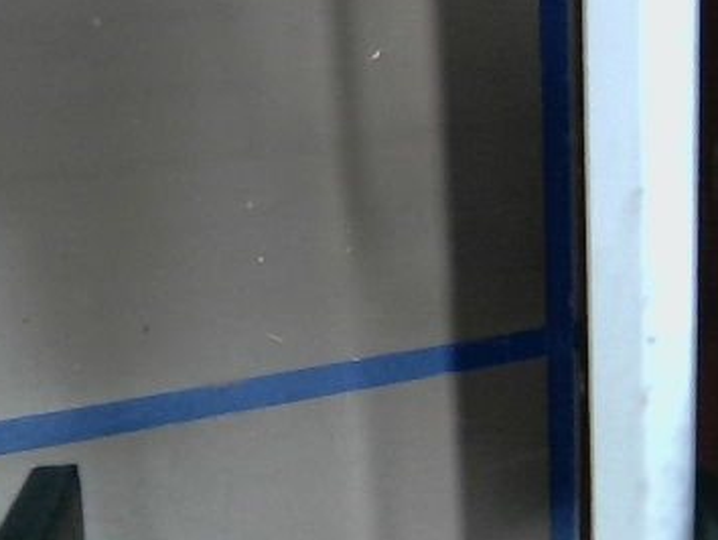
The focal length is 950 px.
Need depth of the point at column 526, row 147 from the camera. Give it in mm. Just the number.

305

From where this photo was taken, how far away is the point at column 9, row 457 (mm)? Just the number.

274

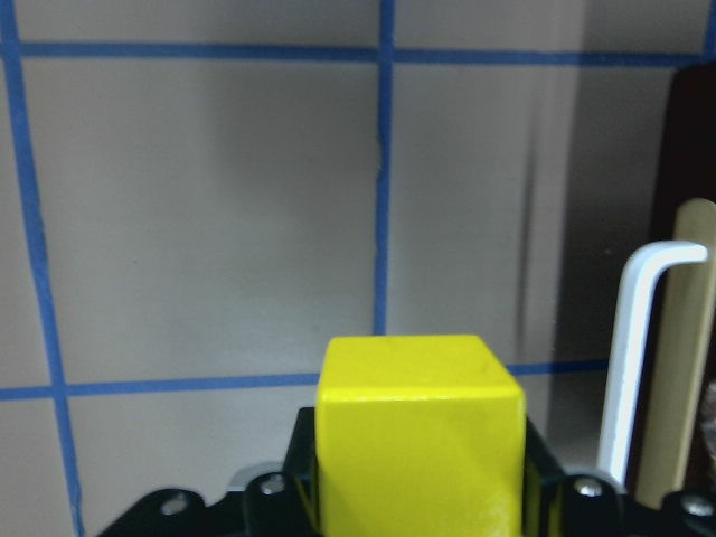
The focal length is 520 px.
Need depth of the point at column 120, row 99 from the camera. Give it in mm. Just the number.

343

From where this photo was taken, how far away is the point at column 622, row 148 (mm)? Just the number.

397

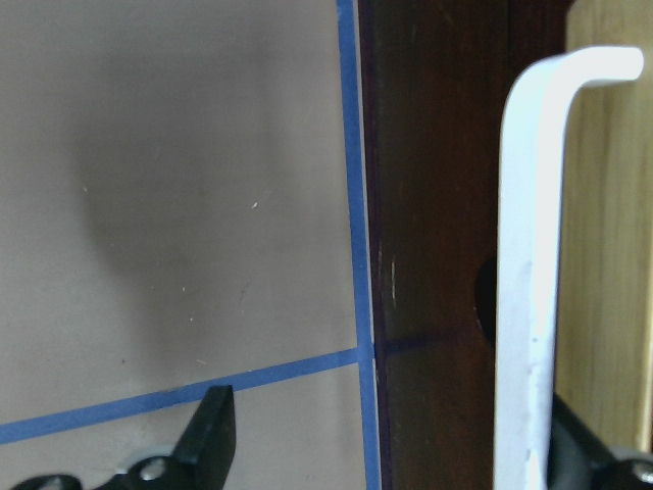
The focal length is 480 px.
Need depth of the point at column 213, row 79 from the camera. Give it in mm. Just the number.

243

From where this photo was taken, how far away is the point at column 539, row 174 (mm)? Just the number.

117

